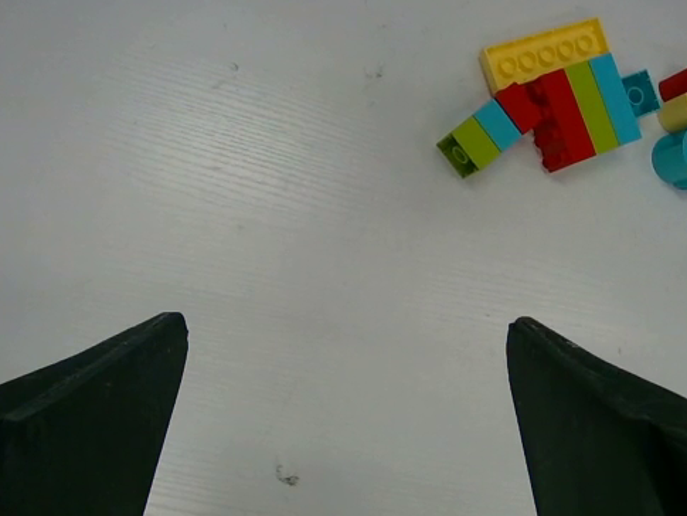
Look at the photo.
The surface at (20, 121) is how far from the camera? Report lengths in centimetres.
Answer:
34.1 centimetres
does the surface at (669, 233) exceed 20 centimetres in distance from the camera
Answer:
Yes
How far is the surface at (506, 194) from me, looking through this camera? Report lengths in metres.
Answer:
0.386 metres
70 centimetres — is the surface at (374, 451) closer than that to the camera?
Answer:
Yes
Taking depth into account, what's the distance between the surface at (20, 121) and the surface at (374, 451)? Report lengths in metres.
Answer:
0.301 metres
